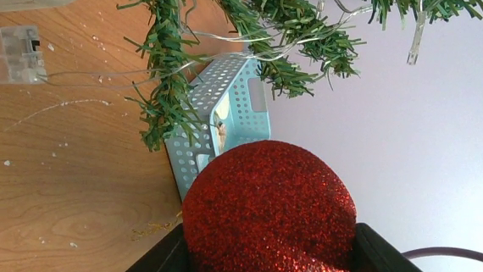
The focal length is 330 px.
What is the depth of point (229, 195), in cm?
8.2
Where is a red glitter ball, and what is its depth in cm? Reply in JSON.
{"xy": [269, 214], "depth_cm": 8.0}
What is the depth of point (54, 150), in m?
0.286
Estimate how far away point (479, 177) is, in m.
0.734
